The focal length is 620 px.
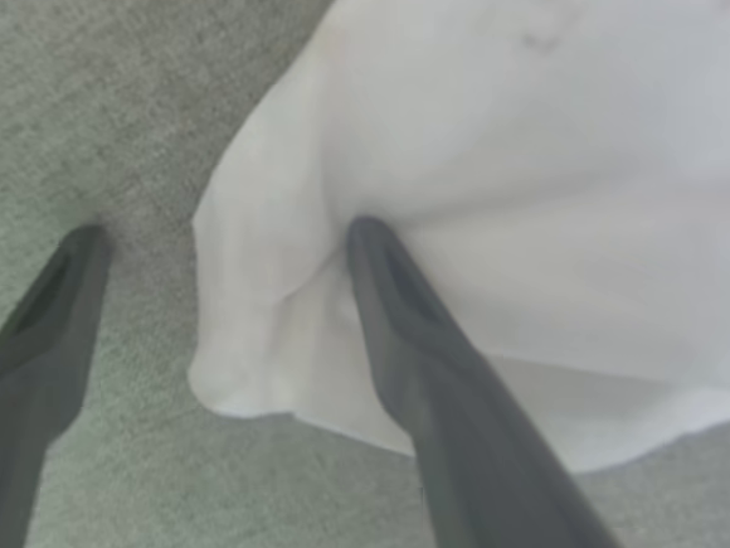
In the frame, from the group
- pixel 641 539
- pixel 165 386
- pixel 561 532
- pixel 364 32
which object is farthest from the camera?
pixel 641 539

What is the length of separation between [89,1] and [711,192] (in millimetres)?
95

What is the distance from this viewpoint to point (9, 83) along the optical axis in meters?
0.083

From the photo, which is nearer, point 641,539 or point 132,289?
point 132,289

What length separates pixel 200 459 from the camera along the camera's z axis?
11.4 cm

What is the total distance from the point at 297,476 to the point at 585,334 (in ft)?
0.182

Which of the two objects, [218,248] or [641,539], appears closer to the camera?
[218,248]

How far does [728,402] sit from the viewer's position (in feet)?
0.376

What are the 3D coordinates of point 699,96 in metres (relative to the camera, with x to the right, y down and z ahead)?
(0.047, -0.025, 0.092)

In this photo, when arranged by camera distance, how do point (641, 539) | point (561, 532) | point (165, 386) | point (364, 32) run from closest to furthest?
point (561, 532), point (364, 32), point (165, 386), point (641, 539)

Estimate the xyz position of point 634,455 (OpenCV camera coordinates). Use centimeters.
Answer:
(4.6, 3.1, 11.9)

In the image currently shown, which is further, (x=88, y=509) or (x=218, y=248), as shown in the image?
(x=88, y=509)

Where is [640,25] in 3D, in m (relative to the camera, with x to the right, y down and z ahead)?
(0.038, -0.034, 0.087)

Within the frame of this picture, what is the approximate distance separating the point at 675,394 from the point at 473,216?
4.7 centimetres

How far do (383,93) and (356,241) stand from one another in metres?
0.023

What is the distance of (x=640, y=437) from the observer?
0.118m

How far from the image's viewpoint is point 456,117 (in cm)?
9.1

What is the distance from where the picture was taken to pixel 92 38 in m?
0.081

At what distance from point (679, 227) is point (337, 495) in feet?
0.240

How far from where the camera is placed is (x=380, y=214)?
9.9 centimetres

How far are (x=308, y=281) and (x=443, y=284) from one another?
22 millimetres

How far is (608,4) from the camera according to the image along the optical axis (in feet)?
0.281

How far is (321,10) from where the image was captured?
0.268 feet
